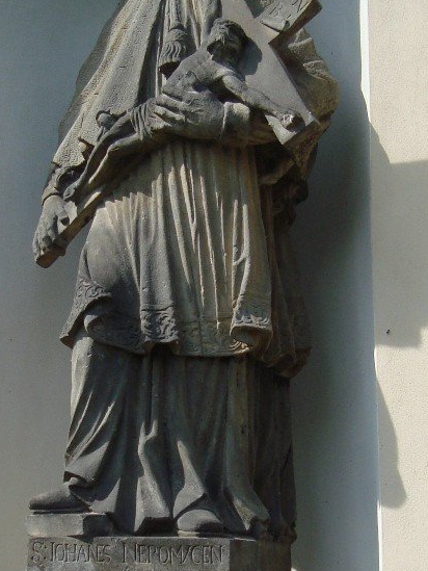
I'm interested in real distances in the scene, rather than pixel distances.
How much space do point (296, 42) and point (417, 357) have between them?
1204mm

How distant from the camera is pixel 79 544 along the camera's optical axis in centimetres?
371

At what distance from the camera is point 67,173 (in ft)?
14.3

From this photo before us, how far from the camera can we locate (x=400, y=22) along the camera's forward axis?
15.4ft

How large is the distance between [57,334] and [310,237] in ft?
3.68

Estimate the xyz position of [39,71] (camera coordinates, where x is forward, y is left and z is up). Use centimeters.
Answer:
(535, 77, 95)

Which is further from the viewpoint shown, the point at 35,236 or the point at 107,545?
the point at 35,236

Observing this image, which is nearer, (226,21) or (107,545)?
(107,545)

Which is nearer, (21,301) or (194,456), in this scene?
(194,456)

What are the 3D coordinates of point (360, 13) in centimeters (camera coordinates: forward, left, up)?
(485, -58, 107)

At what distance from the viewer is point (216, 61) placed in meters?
4.23

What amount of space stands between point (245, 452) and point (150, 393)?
378 millimetres

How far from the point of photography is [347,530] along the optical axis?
4.43 m

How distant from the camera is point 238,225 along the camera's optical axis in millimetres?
4087

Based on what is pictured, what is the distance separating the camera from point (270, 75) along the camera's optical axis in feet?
13.8

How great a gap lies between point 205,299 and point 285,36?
3.37ft

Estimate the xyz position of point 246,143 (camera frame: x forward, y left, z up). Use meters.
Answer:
(4.14, -0.11, 0.48)

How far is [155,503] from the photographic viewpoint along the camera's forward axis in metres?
3.76

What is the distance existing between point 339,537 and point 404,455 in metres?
0.51

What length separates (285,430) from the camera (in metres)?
4.36

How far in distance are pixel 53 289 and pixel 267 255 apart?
1216 mm
